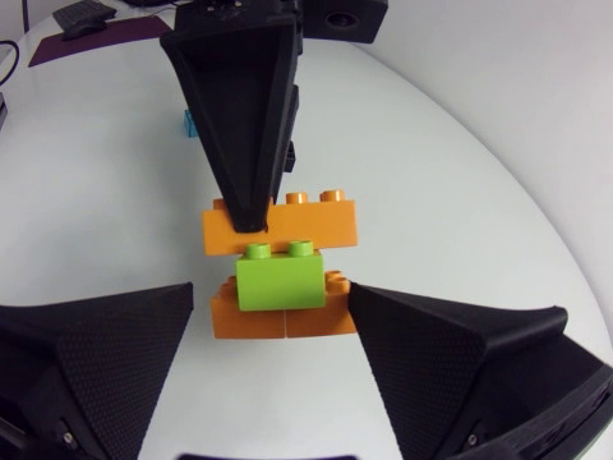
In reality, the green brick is 2.1 centimeters wide.
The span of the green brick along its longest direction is 3.3 centimeters.
